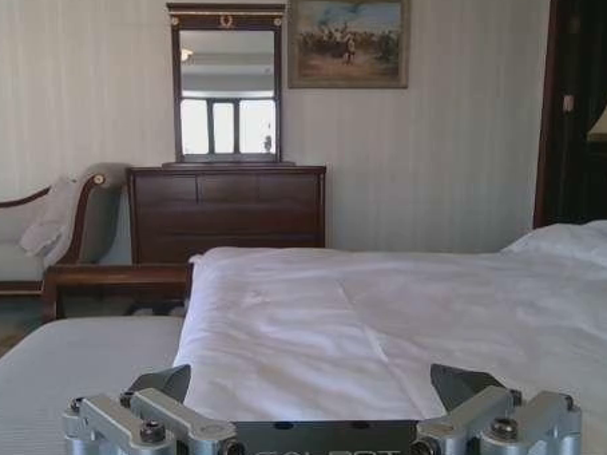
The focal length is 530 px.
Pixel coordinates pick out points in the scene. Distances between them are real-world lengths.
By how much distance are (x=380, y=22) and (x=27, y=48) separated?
2285 mm

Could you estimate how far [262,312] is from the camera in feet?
3.35

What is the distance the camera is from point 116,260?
3.50 meters

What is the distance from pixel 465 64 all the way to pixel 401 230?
3.920 feet

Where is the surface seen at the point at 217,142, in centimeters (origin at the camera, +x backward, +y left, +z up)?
(-349.9, 57.0, 55.7)

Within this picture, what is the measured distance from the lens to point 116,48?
3404 mm

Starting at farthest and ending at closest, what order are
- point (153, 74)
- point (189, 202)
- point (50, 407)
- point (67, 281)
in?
point (153, 74)
point (189, 202)
point (67, 281)
point (50, 407)

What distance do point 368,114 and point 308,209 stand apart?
0.90 meters

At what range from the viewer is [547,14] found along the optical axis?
366.3 cm

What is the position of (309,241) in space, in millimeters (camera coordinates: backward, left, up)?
(-3176, -36, -88)

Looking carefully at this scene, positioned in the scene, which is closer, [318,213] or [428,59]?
[318,213]

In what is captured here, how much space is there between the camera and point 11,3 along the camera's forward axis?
3303 mm

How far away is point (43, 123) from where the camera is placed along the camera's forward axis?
11.176 ft

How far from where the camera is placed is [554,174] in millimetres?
3670

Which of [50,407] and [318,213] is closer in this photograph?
[50,407]

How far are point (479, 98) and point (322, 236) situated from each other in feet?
4.97

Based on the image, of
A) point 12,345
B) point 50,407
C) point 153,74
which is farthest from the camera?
point 153,74

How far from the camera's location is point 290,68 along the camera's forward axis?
351.9 centimetres

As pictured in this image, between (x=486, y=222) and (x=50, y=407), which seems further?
(x=486, y=222)

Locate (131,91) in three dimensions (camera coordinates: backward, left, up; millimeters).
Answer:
(-3444, 1122, 884)

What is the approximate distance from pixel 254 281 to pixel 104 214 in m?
2.13

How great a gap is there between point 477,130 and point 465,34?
64.2 centimetres

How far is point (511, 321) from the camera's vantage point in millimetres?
940
